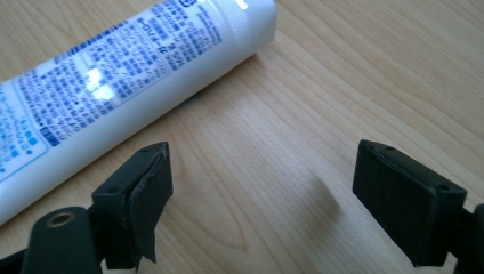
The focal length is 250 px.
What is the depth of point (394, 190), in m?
0.07
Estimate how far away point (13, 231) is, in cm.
9.6
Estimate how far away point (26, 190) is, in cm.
9.3
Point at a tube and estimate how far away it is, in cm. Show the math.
Position in the image: (114, 86)
Opposite edges: (88, 40), (145, 125)
Apparent span = √((145 − 88)² + (125 − 40)²) = 102 px
Actual span ≈ 4.1 cm
Depth = focal length × actual span / apparent span = 250 × 4.1 / 102 = 10.0 cm
